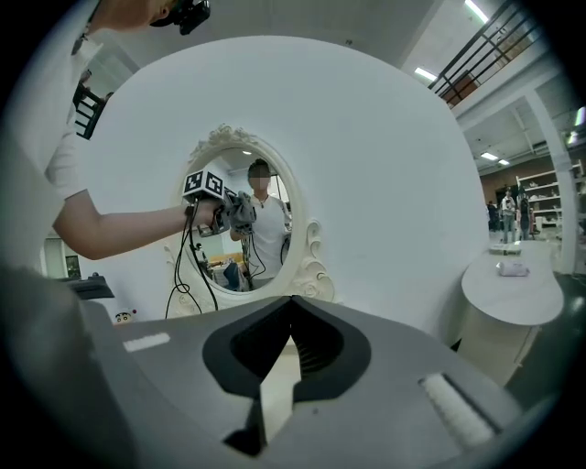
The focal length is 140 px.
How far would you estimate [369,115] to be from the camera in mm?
470

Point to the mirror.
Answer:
(265, 247)

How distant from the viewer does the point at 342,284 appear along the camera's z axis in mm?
446

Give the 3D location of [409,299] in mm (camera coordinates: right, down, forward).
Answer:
(493, 288, 451)

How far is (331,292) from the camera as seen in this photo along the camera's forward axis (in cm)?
44.0

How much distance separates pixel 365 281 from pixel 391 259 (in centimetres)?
13.0

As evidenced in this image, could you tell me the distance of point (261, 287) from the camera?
0.488 metres

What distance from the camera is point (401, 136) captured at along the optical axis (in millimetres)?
471

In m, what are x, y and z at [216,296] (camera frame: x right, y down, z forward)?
(-0.287, 0.244, 0.452)

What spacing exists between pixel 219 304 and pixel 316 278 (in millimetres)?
367

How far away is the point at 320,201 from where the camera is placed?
0.447 m

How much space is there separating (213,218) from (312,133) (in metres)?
0.453

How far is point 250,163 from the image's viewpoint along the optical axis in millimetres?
494

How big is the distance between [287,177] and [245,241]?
27.7 centimetres

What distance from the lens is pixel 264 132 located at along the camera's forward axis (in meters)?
0.449
